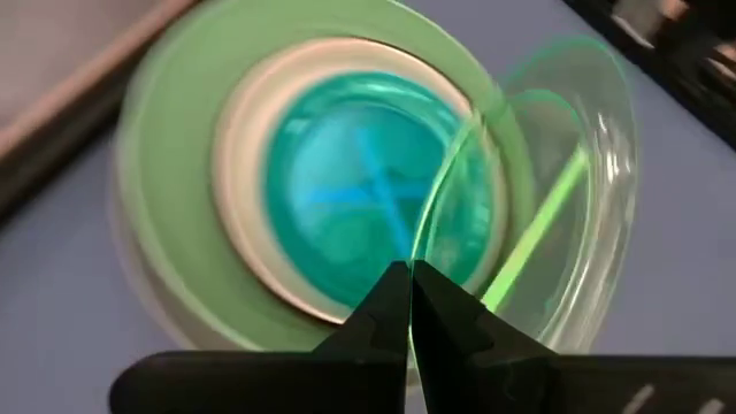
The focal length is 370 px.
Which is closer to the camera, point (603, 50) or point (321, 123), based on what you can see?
point (321, 123)

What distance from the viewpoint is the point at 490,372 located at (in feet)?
0.167

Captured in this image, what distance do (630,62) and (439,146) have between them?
31.1 centimetres

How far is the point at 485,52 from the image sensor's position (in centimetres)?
34.0

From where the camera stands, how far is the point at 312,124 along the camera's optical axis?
230mm

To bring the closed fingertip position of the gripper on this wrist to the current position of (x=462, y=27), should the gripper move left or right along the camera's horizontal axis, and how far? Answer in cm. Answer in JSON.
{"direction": "right", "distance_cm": 7.4}

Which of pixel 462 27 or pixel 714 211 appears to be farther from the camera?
pixel 714 211

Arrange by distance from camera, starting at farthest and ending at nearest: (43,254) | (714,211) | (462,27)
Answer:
(714,211) > (462,27) > (43,254)

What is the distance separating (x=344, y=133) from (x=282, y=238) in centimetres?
8.0

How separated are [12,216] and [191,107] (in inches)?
4.21

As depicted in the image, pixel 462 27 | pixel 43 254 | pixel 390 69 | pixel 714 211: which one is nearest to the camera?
pixel 43 254

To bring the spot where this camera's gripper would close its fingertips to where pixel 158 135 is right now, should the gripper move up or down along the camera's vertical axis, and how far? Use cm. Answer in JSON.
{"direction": "up", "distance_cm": 5.9}

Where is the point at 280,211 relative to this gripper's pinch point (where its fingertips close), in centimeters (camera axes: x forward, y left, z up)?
(9.9, 6.1, 1.9)

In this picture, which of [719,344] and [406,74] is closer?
[406,74]

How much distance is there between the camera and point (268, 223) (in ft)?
0.663

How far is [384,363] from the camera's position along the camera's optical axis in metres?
0.035

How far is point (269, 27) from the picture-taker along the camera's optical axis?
23.1 cm

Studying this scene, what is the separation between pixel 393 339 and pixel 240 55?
21.1 centimetres

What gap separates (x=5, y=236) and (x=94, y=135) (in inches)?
2.64

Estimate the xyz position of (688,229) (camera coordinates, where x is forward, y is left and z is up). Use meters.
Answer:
(0.370, -0.318, -0.019)

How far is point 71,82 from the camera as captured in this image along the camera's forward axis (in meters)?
0.205

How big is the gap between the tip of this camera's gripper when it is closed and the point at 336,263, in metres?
0.108

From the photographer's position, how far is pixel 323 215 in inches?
8.66

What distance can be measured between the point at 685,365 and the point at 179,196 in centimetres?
20.2

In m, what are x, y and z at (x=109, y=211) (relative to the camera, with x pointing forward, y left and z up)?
(0.207, 0.147, 0.000)

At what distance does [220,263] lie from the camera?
19.0 cm

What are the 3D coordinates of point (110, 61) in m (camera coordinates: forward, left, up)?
(0.214, 0.151, 0.087)
